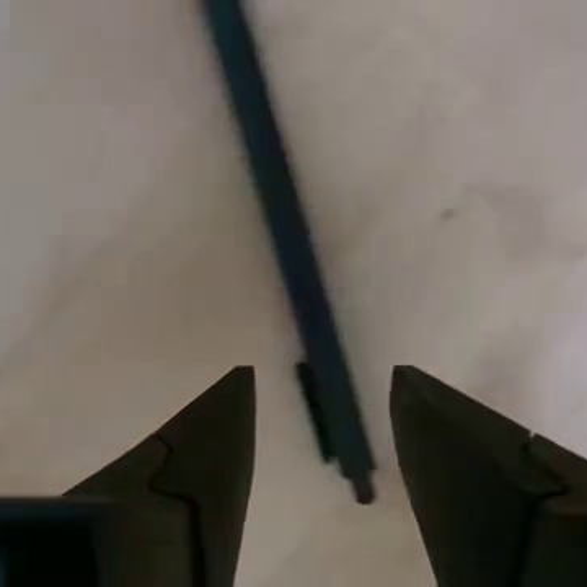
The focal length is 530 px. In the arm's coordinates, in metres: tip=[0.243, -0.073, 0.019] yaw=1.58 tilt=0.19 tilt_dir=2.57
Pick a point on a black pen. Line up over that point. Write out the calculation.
Black pen: pixel (282, 229)
Going straight down, the gripper lands at: (285, 343)
Gap right in the picture ≈ -0.001 m
Gap up in the picture ≈ 0.032 m
Picture right, in the arm's axes = (cos(yaw), sin(yaw)) = (cos(1.58), sin(1.58)) = (-0.009, 1.000)
Picture up, in the arm's axes = (-sin(yaw), cos(yaw)) = (-1.000, -0.009)
Move = gap right × picture right + gap up × picture up = -0.001 × (-0.009, 1.000) + 0.032 × (-1.000, -0.009) = (-0.032, -0.001) m
New position = tip + move = (0.243, -0.073) + (-0.032, -0.001) = (0.211, -0.074) m
Distance to move = √((-0.032)² + (-0.001)²) = 0.032 m
Lined up before moving (within 0.02 m)? 0.032 ≥ 0.02, so no
